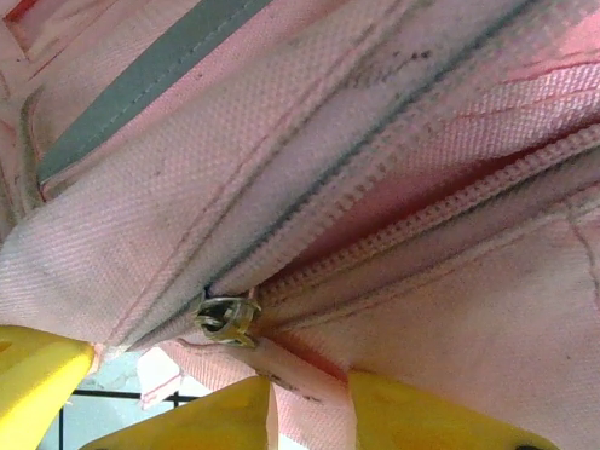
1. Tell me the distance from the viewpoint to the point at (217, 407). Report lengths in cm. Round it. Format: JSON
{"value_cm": 8}
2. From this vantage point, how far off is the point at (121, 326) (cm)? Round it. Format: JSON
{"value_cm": 8}
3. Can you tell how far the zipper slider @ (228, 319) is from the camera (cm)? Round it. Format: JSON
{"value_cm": 8}
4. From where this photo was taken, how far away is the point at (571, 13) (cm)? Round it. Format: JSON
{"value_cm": 7}
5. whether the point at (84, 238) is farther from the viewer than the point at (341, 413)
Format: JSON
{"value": false}
